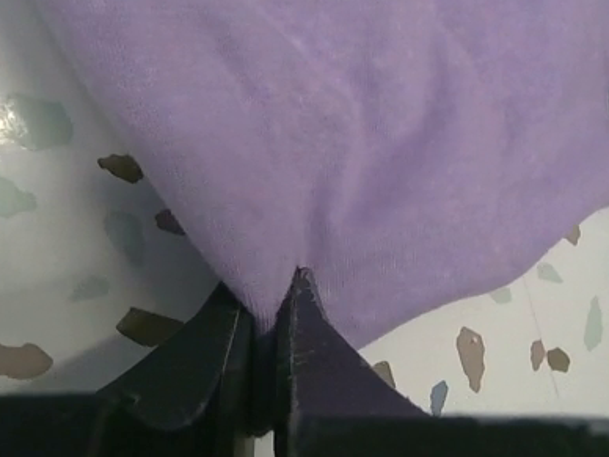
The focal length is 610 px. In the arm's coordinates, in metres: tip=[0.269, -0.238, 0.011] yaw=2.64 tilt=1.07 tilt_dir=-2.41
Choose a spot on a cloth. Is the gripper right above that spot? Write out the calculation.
Cloth: pixel (350, 18)
Going straight down, the gripper lands at: (257, 279)
Offset right in the picture ~ 0.024 m
Offset up in the picture ~ 0.071 m
Picture right, in the arm's axes = (cos(yaw), sin(yaw)) = (cos(2.64), sin(2.64)) = (-0.877, 0.481)
Picture up, in the arm's axes = (-sin(yaw), cos(yaw)) = (-0.481, -0.877)
Move = offset right * picture right + offset up * picture up = 0.024 * (-0.877, 0.481) + 0.071 * (-0.481, -0.877) = (-0.055, -0.051) m
Goal = tip + move = (0.269, -0.238) + (-0.055, -0.051) = (0.214, -0.289) m
Length of the move = sqrt((-0.055)**2 + (-0.051)**2) = 0.075 m
Lined up (within 0.02 m)? 0.075 >= 0.02, so no
